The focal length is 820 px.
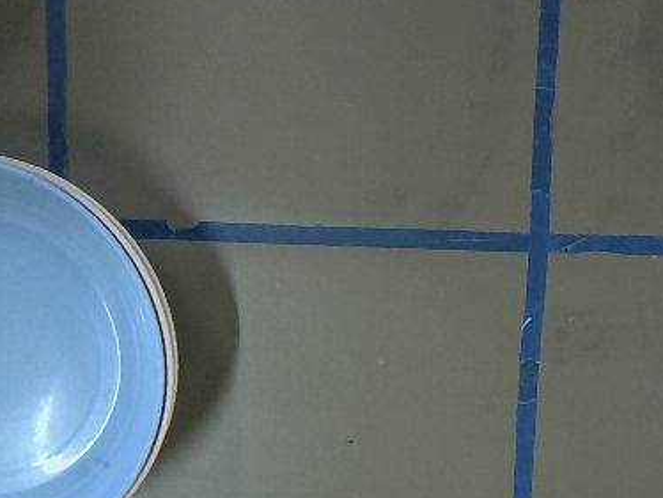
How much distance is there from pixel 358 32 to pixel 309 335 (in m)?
0.156

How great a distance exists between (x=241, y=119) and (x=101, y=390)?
15.7 cm

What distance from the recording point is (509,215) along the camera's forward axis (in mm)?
419

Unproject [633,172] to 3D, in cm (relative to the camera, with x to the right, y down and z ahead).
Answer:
(15.3, -3.9, 41.1)

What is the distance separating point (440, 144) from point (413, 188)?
0.026m

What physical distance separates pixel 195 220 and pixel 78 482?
0.487 ft

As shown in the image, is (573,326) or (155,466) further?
(155,466)

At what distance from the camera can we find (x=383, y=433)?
17.08 inches

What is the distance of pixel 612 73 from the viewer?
409 millimetres

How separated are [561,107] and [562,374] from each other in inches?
5.43

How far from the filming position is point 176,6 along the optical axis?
430mm

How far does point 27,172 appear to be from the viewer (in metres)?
0.405

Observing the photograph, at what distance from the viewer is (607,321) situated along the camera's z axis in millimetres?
417

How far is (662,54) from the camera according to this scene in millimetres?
406

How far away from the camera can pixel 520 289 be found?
42.1 cm

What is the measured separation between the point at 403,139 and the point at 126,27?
148 mm

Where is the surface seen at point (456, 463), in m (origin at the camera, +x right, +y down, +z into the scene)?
(0.066, 0.115, 0.430)

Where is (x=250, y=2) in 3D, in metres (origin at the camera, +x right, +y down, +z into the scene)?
(-0.039, -0.121, 0.426)

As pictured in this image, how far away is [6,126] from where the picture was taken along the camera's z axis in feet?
1.456
